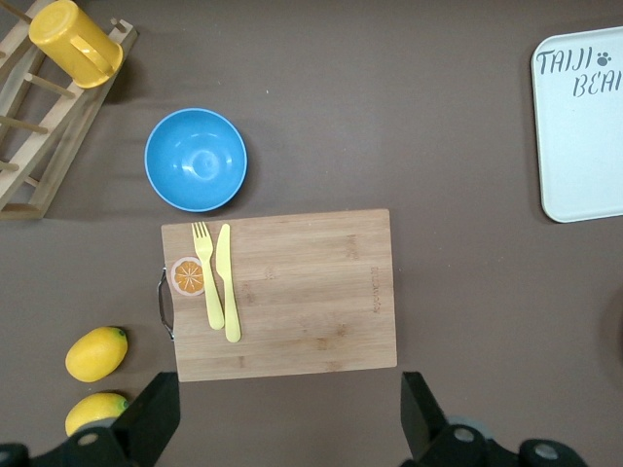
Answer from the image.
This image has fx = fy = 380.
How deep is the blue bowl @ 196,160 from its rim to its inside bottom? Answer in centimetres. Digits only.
3.9
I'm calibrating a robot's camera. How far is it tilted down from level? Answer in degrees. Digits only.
86
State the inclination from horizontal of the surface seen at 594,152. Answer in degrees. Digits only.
1
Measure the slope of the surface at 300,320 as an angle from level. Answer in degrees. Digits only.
1
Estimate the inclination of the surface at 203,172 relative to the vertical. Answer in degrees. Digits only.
88
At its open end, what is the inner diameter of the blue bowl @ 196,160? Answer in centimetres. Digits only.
12.3
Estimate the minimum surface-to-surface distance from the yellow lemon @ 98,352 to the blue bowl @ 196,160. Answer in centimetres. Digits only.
19.9
